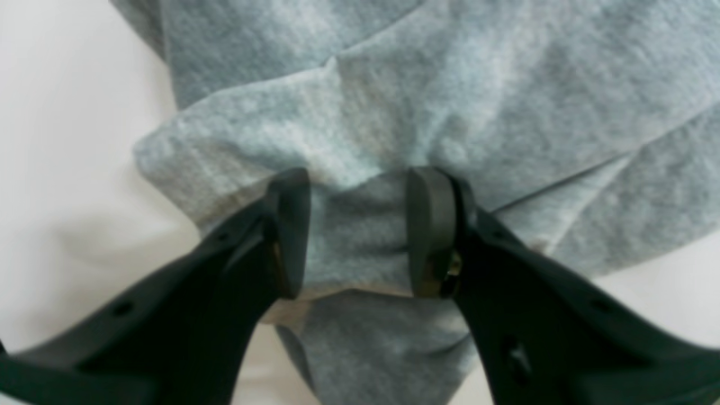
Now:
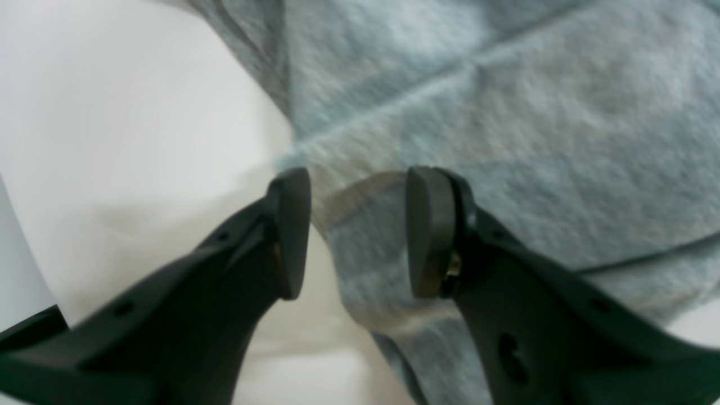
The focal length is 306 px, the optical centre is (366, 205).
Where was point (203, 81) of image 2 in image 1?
[107, 59]
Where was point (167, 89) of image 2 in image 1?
[68, 68]
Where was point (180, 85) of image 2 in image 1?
[82, 63]
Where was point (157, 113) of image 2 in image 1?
[57, 96]
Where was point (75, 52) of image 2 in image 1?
out of view
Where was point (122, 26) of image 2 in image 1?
out of view
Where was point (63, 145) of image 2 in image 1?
out of view
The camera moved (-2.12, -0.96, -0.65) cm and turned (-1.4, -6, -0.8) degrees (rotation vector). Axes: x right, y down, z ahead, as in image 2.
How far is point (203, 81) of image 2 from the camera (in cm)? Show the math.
Match in image 1: (107, 59)
Lens distortion: small
Corrected for the turn = (107, 59) rotated by (1.4, 6, 0.8) degrees = (157, 58)
Disparity in x = 157 - 203 = -46 px
Pixels from centre = 157 - 366 = -209 px
Depth = (focal length · move right - pixels from centre · move ahead) / disparity = (306 · (-2.12) - (-209) · (-0.65)) / (-46) = (-648.72 - 135.85) / (-46) = -784.57 / (-46) = 17.1 cm
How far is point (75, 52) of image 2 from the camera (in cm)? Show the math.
Match in image 1: out of view, so can't triangulate
Depth by eye ≈ 18.4 cm
